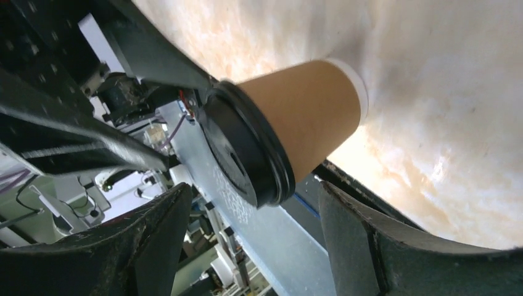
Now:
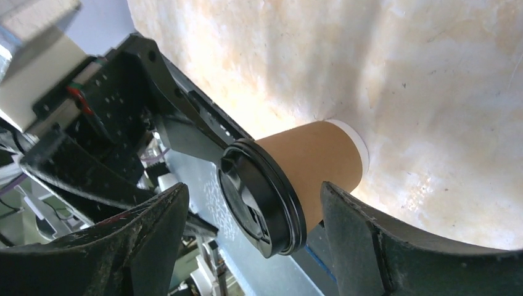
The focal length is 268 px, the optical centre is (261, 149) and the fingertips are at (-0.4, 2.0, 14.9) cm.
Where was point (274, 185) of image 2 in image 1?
[253, 129]
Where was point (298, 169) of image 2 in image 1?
[283, 113]
